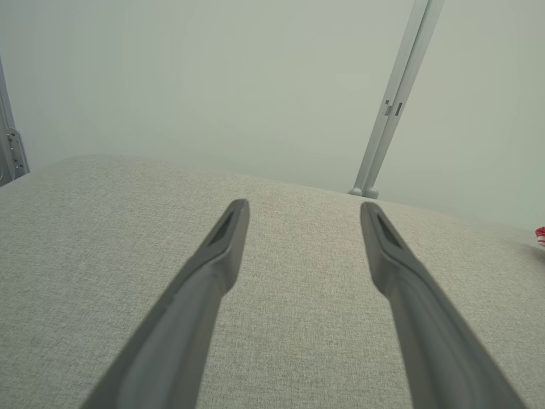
- Compared with the surface at (x=165, y=230), is the surface at (x=332, y=222) closer to the camera? (yes/no)
= No.
- which of the surface at (x=416, y=186) and the surface at (x=149, y=338) does the camera see from farther away
= surface at (x=416, y=186)
- How far is the surface at (x=460, y=147) located from the surface at (x=409, y=60), in mm?
= 290
- Please report the distance between the lens and the surface at (x=409, y=60). (Unit: mm)
= 621
- How far apart, point to point, are the surface at (x=416, y=186) and the surface at (x=165, y=230), in mm?
= 725
- If I'm looking through this camera, how far away is the surface at (x=5, y=26), in mm?
= 617
- Quick check: how far is the surface at (x=5, y=26) from the surface at (x=332, y=222), in mm?
= 840
- Estimate depth: the surface at (x=460, y=147). (Unit: mm)
= 720
